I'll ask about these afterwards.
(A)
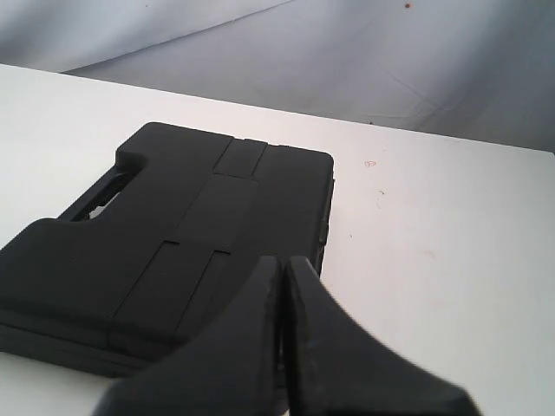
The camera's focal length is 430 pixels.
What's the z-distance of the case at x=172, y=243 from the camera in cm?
Roughly 30.1 centimeters
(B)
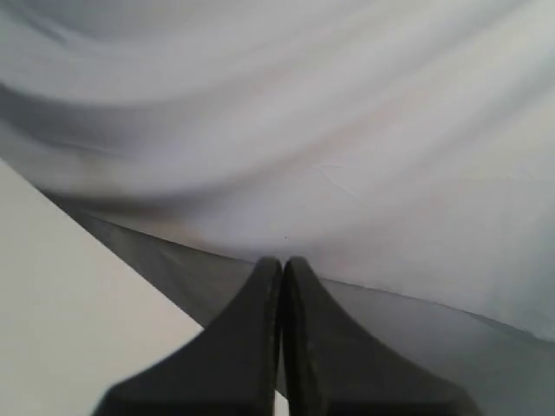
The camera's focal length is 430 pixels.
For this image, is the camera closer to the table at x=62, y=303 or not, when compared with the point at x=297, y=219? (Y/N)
Y
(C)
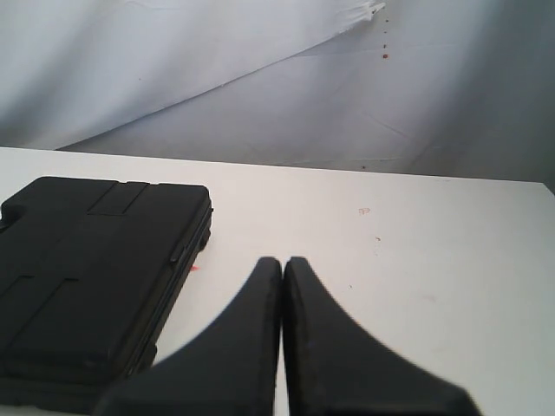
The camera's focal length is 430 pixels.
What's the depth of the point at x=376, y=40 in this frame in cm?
Roughly 87.1 centimeters
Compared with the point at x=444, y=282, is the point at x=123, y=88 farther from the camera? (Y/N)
Y
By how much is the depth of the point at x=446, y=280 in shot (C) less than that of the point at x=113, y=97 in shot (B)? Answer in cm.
55.7 centimeters
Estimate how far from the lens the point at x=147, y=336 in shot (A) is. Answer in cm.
Roughly 24.0 centimeters
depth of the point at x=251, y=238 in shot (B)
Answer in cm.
Roughly 93.7 centimeters
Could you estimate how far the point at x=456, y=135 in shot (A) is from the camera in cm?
Roughly 97.0 centimeters
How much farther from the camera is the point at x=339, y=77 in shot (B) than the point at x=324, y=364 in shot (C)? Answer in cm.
69.4 centimeters
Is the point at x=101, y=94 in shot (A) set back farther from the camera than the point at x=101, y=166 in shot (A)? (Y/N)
Y
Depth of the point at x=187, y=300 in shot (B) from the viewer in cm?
Roughly 108.9 centimeters
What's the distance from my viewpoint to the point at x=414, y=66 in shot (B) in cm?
Roughly 69.8 centimeters
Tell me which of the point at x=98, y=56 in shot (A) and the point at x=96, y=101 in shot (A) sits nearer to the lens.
The point at x=96, y=101 in shot (A)
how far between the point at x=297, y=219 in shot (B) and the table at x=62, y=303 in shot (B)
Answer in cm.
Roughly 44.2 centimeters
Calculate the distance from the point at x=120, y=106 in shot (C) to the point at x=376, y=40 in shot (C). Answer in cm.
Roughly 59.8 centimeters
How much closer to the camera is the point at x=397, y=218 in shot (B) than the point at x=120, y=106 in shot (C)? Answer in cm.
24.3 centimeters
